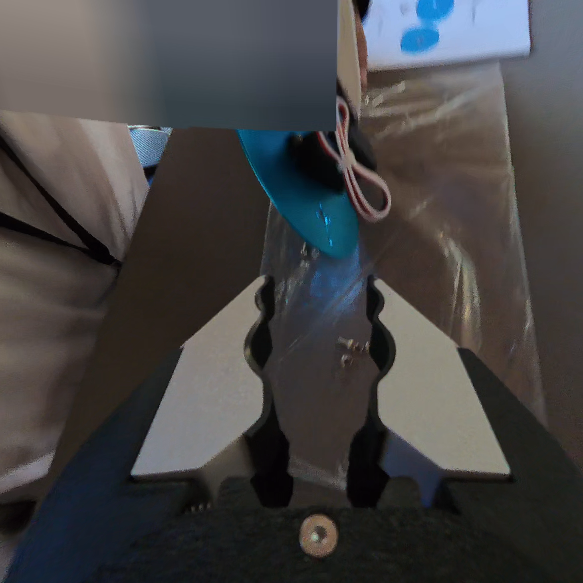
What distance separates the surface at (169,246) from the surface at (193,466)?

242 mm

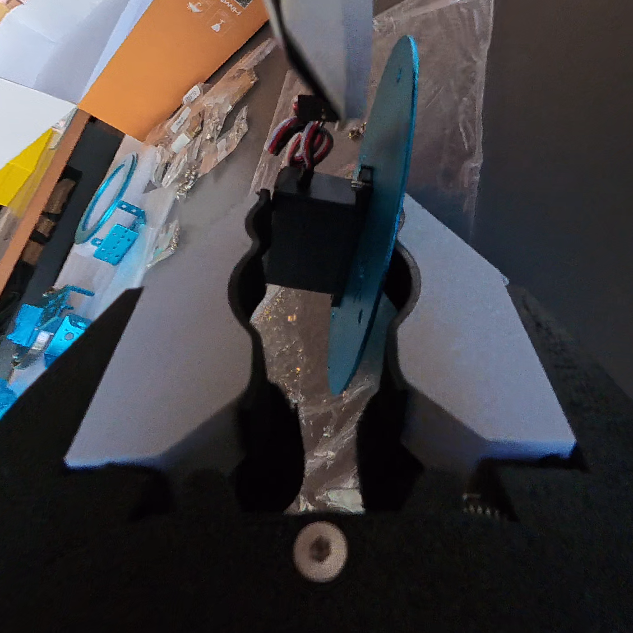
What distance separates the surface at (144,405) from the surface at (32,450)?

15 mm

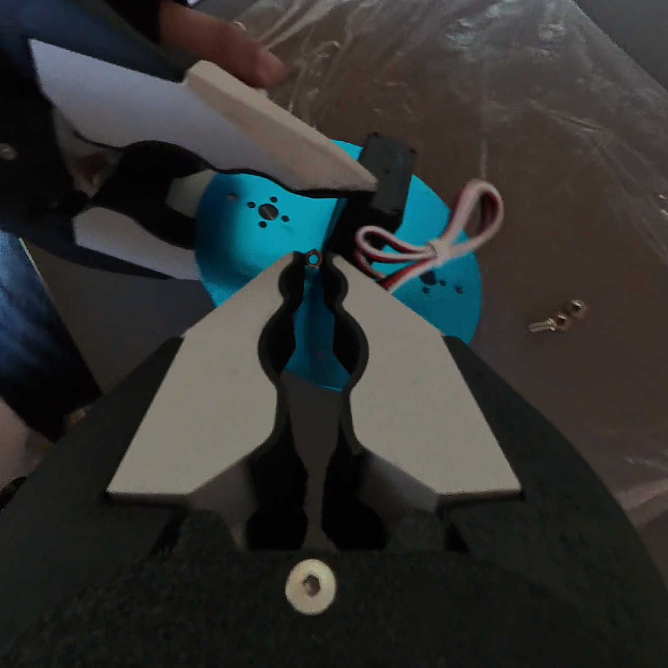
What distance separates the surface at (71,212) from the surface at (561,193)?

205 mm

